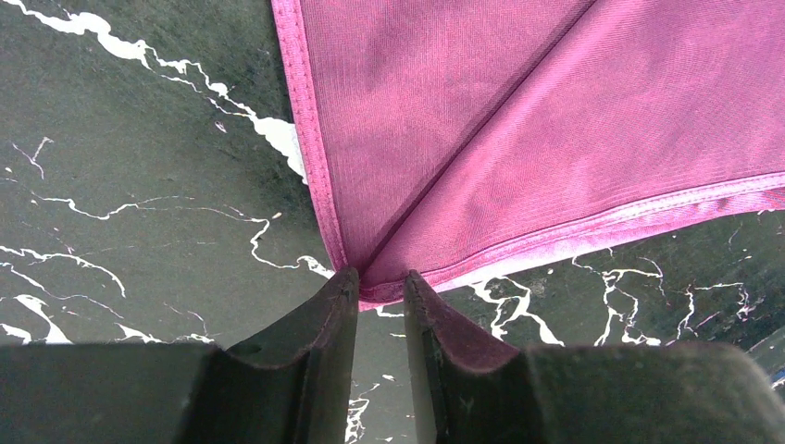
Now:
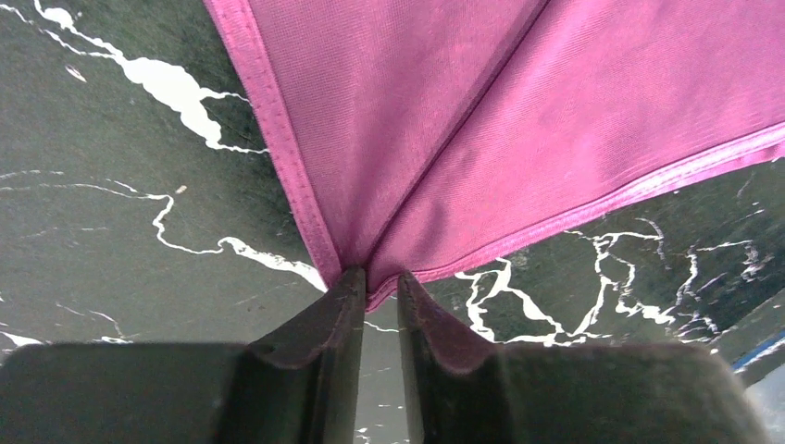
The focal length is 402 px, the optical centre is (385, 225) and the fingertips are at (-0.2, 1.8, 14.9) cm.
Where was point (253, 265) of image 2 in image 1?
[320, 279]
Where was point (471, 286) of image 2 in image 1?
[496, 309]
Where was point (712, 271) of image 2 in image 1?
[708, 309]
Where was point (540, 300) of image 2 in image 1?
[554, 325]
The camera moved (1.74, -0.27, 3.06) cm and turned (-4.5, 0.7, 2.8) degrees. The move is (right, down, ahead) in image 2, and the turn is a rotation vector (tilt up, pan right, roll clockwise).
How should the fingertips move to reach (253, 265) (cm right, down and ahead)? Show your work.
In image 1: (320, 279)
Lens distortion: small
Corrected for the turn = (320, 279) rotated by (4.5, -0.7, -2.8) degrees = (317, 250)
Parallax in x = 317 − 253 = 64 px
Pixels from centre = 317 − 385 = -68 px
Depth = (focal length × move right − pixels from centre × move ahead) / parallax = (402 × 1.74 − (-68) × 3.06) / 64 = (699.48 − (-208.08)) / 64 = 907.56 / 64 = 14.2 cm
Right of the camera = (x − centre x) × depth / focal length = (253 − 385) × 14.2 / 402 = -4.7 cm
Down from the camera = (y − centre y) × depth / focal length = (265 − 225) × 14.2 / 402 = 1.4 cm
From the fingertips = (right, down, depth) − fingertips = (-4.7, 1.4, 14.2) − (-0.2, 1.8, 14.9) = (-4.5, -0.4, -0.7) cm
Between the fingers? maybe
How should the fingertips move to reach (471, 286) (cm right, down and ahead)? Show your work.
In image 1: (496, 309)
Lens distortion: small
Corrected for the turn = (496, 309) rotated by (4.5, -0.7, -2.8) degrees = (493, 271)
Parallax in x = 493 − 471 = 22 px
Pixels from centre = 493 − 385 = 108 px
Depth = (focal length × move right − pixels from centre × move ahead) / parallax = (402 × 1.74 − 108 × 3.06) / 22 = (699.48 − 330.48) / 22 = 369 / 22 = 16.8 cm
Right of the camera = (x − centre x) × depth / focal length = (471 − 385) × 16.8 / 402 = 3.6 cm
Down from the camera = (y − centre y) × depth / focal length = (286 − 225) × 16.8 / 402 = 2.5 cm
From the fingertips = (right, down, depth) − fingertips = (3.6, 2.5, 16.8) − (-0.2, 1.8, 14.9) = (3.8, 0.7, 1.9) cm
Between the fingers? no
